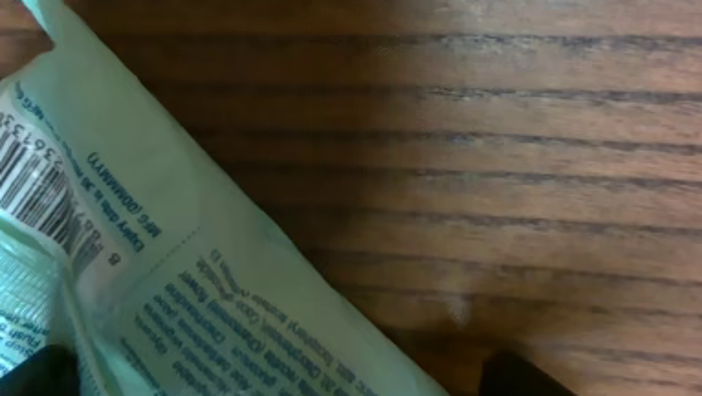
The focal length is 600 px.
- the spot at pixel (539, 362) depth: 11.0 centimeters
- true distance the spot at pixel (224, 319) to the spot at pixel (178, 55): 4.4 centimeters
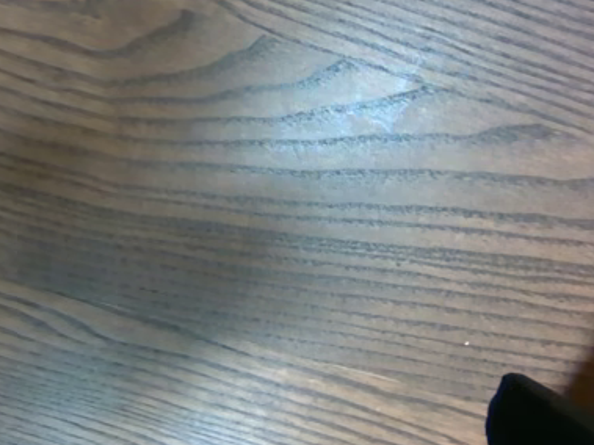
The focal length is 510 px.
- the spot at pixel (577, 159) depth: 22.1 centimeters
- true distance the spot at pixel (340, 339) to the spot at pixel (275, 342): 2.8 centimeters
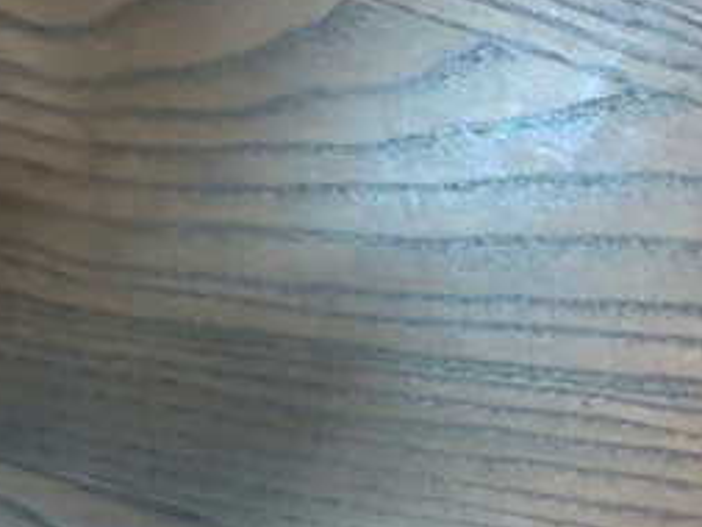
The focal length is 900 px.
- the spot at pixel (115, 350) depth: 20.0 centimeters
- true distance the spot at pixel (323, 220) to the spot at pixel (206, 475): 6.5 centimeters
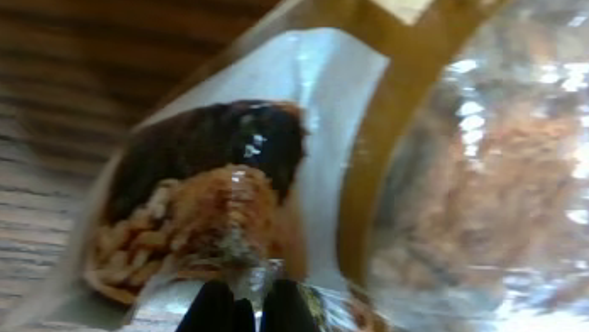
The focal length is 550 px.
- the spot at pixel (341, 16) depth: 7.0 centimeters
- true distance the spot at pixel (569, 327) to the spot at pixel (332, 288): 4.3 centimeters
